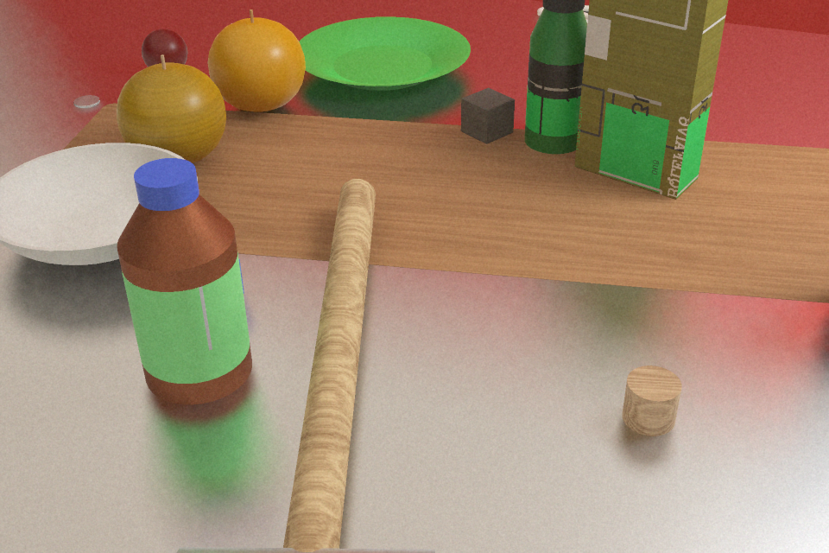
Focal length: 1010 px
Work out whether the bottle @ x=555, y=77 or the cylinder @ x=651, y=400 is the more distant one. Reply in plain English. Probably the bottle.
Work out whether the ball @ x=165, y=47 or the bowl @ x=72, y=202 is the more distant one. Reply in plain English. Probably the ball.
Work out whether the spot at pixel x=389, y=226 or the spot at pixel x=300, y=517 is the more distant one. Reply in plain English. Probably the spot at pixel x=389, y=226.
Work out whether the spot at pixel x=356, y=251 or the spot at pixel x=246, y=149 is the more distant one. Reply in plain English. Probably the spot at pixel x=246, y=149.
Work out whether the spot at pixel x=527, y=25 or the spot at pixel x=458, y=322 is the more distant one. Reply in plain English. Probably the spot at pixel x=527, y=25.
